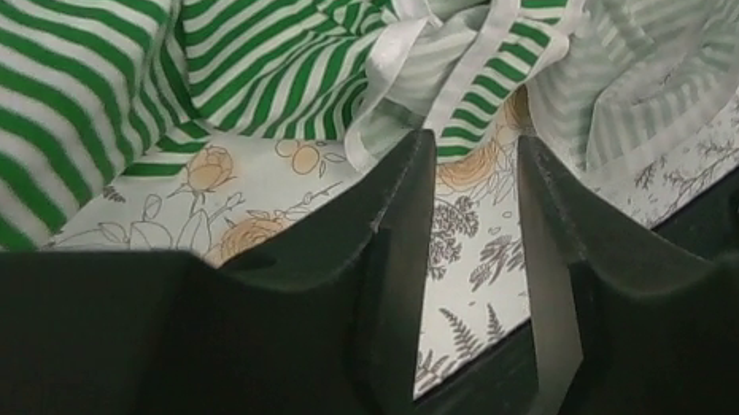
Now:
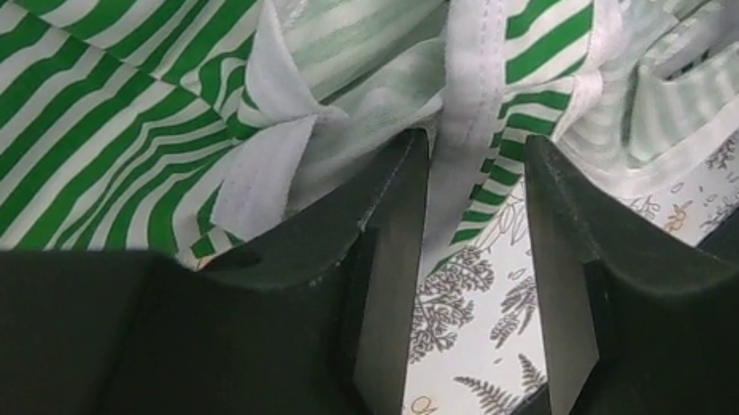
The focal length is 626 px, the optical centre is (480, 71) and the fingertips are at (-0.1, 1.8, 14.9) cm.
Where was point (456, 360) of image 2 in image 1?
[443, 292]
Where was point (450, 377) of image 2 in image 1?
[436, 306]
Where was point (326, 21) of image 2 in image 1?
out of view
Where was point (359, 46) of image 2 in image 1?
[441, 4]
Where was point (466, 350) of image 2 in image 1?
[451, 285]
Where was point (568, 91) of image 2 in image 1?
[548, 34]
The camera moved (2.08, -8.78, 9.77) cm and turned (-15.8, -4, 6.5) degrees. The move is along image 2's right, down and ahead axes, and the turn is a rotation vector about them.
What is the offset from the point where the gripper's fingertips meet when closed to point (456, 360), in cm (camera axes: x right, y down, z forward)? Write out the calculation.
Same point in image 1: (443, 292)
Lens distortion: small
Without the rotation = (443, 292) rotated by (15.8, 4, -6.5) degrees = (502, 111)
Shift in y = 111 - 360 = -249 px
Pixels from centre = 111 - 71 = 40 px
Depth = (focal length * move down - pixels from centre * move ahead) / shift = (626 * (-8.78) - 40 * 9.77) / (-249) = (-5496.28 - 390.8) / (-249) = -5887.08 / (-249) = 23.6 cm
Right of the camera = (x - centre x) * depth / focal length = (456 - 480) * 23.6 / 626 = -0.9 cm
Down from the camera = (y - centre y) * depth / focal length = (360 - 71) * 23.6 / 626 = 10.9 cm
Offset = (right, down, depth) - fingertips = (-0.9, 10.9, 23.6) - (-0.1, 1.8, 14.9) = (-0.8, 9.1, 8.7) cm
Between the fingers? no
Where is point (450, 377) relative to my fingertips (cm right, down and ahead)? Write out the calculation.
Same point in image 1: (436, 306)
Lens distortion: small
Without the rotation = (436, 306) rotated by (15.8, 4, -6.5) degrees = (497, 124)
Shift in y = 124 - 377 = -253 px
Pixels from centre = 124 - 71 = 53 px
Depth = (focal length * move down - pixels from centre * move ahead) / shift = (626 * (-8.78) - 53 * 9.77) / (-253) = (-5496.28 - 517.81) / (-253) = -6014.09 / (-253) = 23.8 cm
Right of the camera: about -1.1 cm
Down from the camera: about 11.8 cm
Offset = (right, down, depth) - fingertips = (-1.1, 11.8, 23.8) - (-0.1, 1.8, 14.9) = (-1.0, 10.0, 8.9) cm
Between the fingers? no
